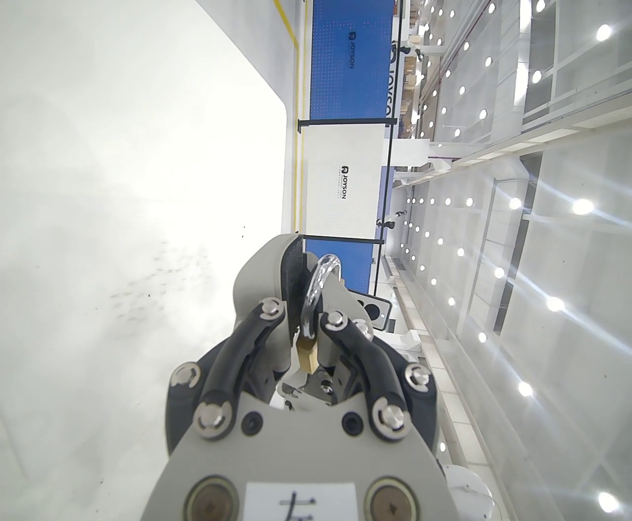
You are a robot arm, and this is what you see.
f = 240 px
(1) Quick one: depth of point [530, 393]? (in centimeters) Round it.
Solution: 580 centimeters
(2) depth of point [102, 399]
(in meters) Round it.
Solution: 0.20 meters
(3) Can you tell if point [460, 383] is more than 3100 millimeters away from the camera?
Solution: Yep
